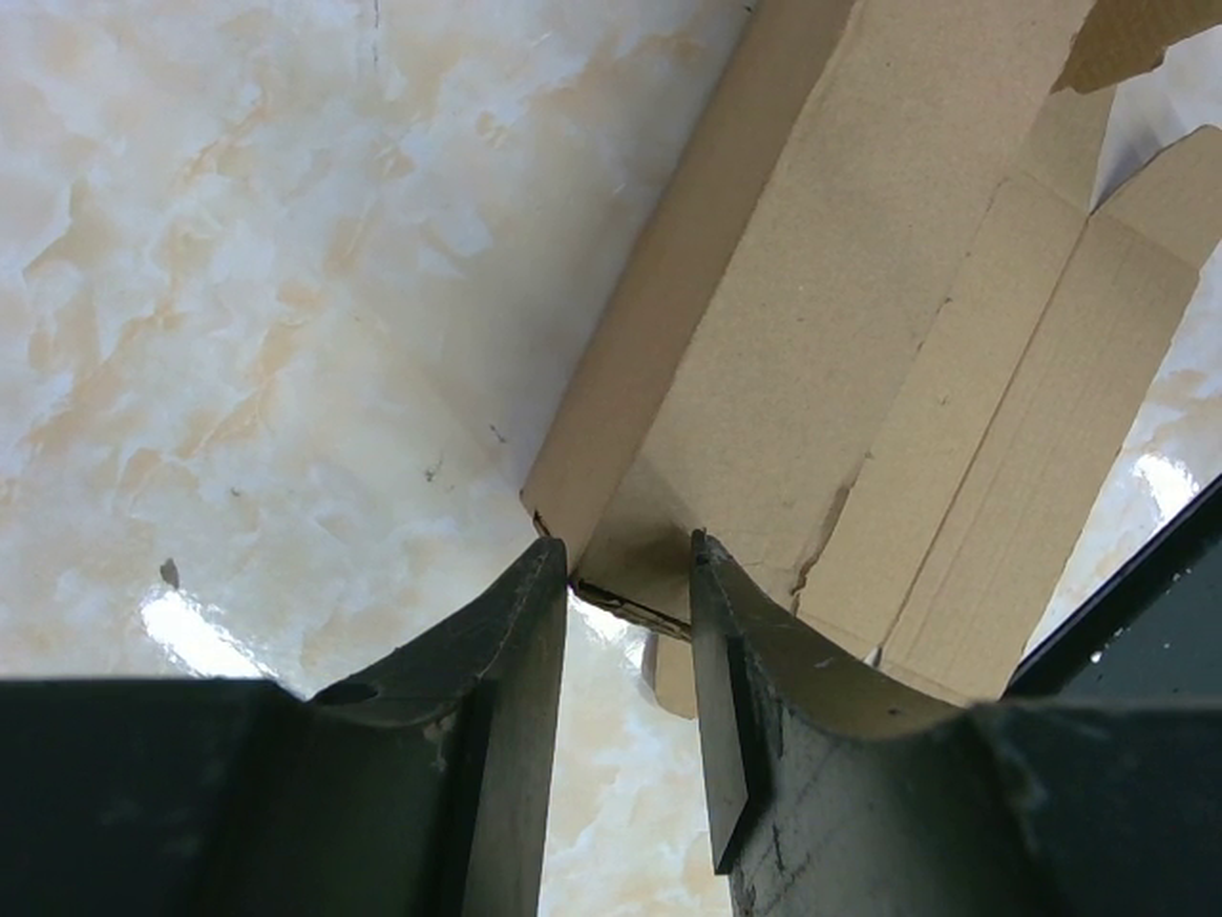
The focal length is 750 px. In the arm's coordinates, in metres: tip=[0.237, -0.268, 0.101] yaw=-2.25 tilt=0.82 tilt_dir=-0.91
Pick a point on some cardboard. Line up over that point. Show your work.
Cardboard: pixel (745, 367)
Spot straight below the gripper: (625, 555)
Offset right in the picture ≈ 0.024 m
Offset up in the picture ≈ 0.037 m
Picture right, in the arm's axes = (cos(yaw), sin(yaw)) = (cos(-2.25), sin(-2.25)) = (-0.628, -0.778)
Picture up, in the arm's axes = (-sin(yaw), cos(yaw)) = (0.778, -0.628)
Move = offset right × picture right + offset up × picture up = 0.024 × (-0.628, -0.778) + 0.037 × (0.778, -0.628) = (0.014, -0.042) m
Goal = tip + move = (0.237, -0.268) + (0.014, -0.042) = (0.251, -0.310) m
Length of the move = √(0.014² + (-0.042)²) = 0.044 m
Lined up before moving (within 0.02 m)? 0.044 ≥ 0.02, so no
